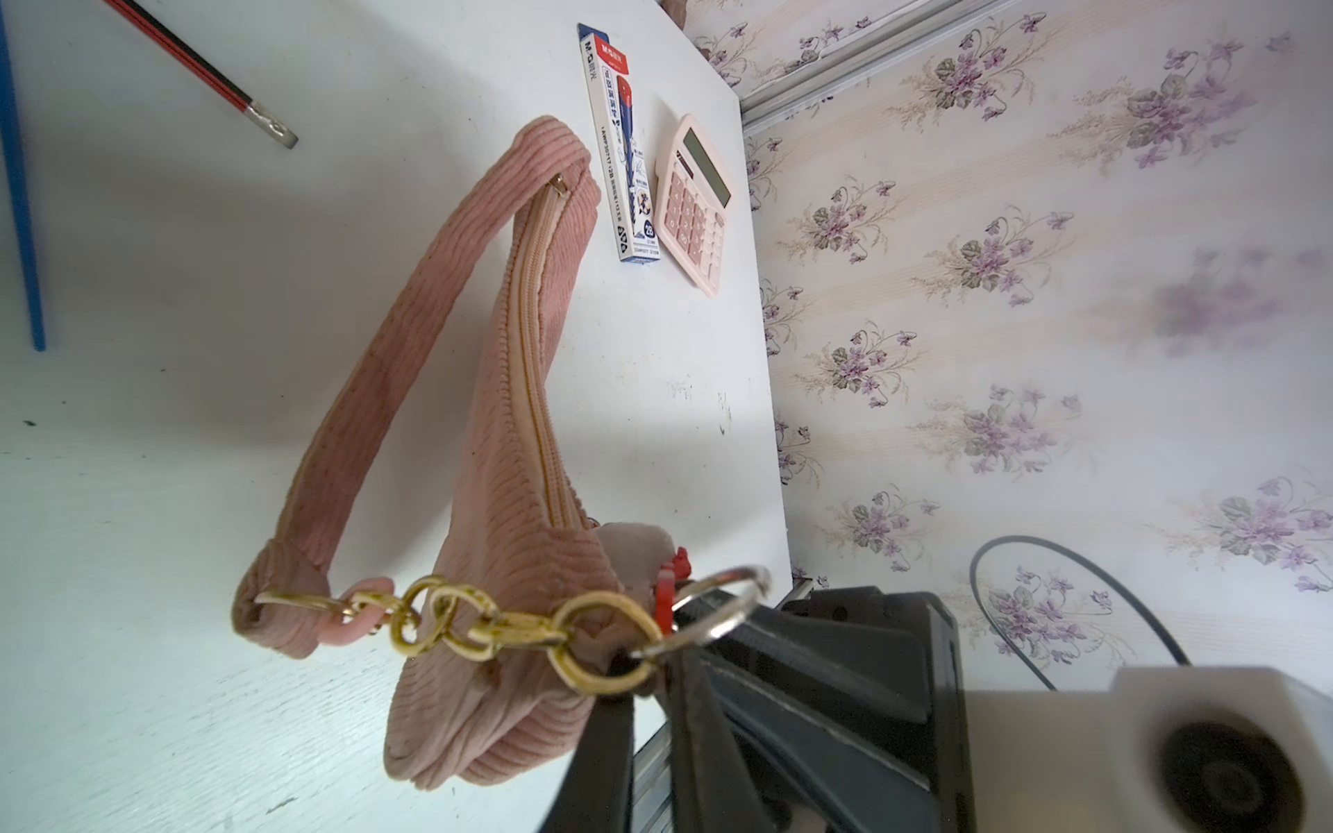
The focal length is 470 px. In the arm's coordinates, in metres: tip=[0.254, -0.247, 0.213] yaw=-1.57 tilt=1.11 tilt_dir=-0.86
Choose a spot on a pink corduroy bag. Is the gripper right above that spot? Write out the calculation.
Pink corduroy bag: at (530, 542)
Where the gripper would land: (277, 577)
Offset right in the picture ≈ -0.007 m, ignoring height (the point only appears right of the landing spot because of the viewpoint)
Offset up in the picture ≈ 0.024 m
Picture right, in the arm's axes = (cos(yaw), sin(yaw)) = (cos(-1.57), sin(-1.57)) = (0.001, -1.000)
Picture up, in the arm's axes = (-sin(yaw), cos(yaw)) = (1.000, 0.001)
Move = offset right × picture right + offset up × picture up = -0.007 × (0.001, -1.000) + 0.024 × (1.000, 0.001) = (0.024, 0.007) m
Target = tip + move = (0.254, -0.247) + (0.024, 0.007) = (0.278, -0.240) m
Distance to move = √(0.024² + 0.007²) = 0.025 m
Lined up (within 0.02 m)? 0.025 ≥ 0.02, so no
